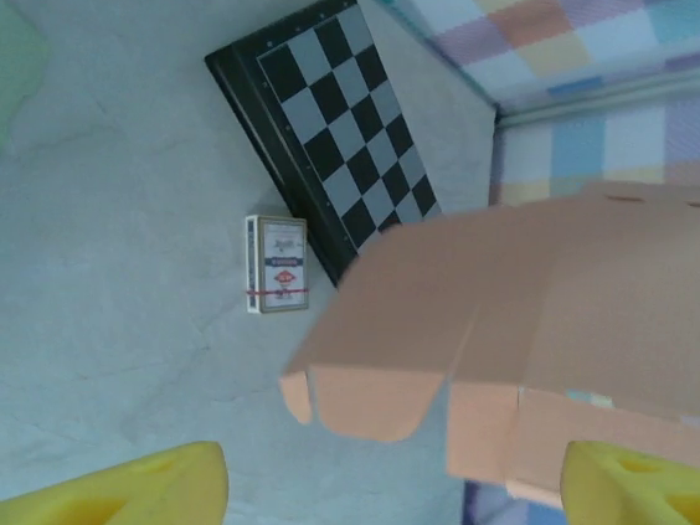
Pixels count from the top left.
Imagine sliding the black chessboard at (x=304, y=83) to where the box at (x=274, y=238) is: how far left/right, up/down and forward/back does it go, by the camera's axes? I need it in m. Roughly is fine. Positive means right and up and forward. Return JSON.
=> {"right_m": -0.03, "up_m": -0.14, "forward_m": 0.00}
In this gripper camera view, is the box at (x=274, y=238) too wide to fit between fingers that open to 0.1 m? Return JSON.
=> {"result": false}
